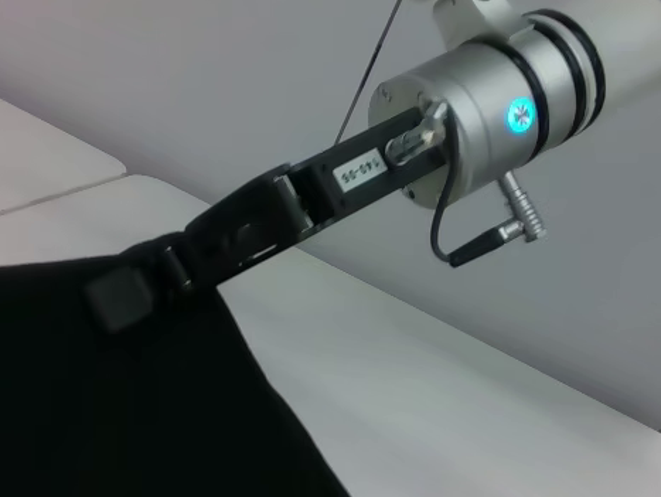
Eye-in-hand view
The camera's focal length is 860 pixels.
From where the picture was taken, the spot at pixel 592,422 is about 70 centimeters away.
Along the camera's viewing axis, the spot at pixel 629,123 is 69 centimeters out.
In this image, the depth of the spot at pixel 654,411 is roughly 74 centimeters.
Between the spot at pixel 409,425 and the spot at pixel 326,75, the lens is nearest to the spot at pixel 409,425.
From the lens, the spot at pixel 55,198 is about 65 centimeters away.
The straight-line distance between the spot at pixel 654,411 and the spot at pixel 473,223 is 22 centimeters.
Measured point to point, the spot at pixel 55,198 and the spot at pixel 592,422 are 46 centimeters apart.
The camera is separated from the spot at pixel 473,223 by 74 centimeters.
